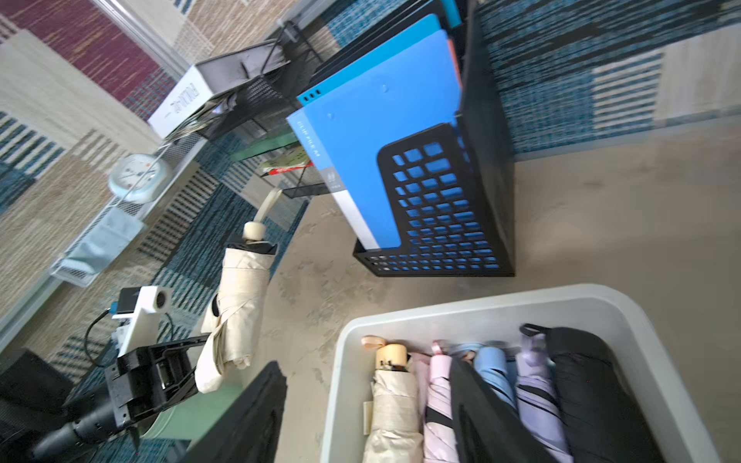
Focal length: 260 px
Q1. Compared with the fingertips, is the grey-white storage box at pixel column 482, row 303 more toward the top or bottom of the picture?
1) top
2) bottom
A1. 1

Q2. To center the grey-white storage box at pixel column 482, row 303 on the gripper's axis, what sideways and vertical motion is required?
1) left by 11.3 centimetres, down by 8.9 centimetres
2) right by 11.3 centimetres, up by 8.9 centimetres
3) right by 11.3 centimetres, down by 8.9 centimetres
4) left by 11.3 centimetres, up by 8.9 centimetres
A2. 3

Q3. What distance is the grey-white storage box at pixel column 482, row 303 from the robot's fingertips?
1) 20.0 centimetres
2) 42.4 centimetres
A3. 1

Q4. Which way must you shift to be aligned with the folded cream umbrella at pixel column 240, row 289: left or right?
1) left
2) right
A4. 1

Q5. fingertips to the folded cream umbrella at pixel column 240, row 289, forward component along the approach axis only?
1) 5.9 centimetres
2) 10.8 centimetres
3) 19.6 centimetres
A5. 3

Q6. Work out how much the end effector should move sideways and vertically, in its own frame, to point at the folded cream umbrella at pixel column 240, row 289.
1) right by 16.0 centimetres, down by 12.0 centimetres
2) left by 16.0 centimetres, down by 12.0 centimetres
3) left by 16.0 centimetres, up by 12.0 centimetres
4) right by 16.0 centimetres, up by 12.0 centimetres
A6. 2

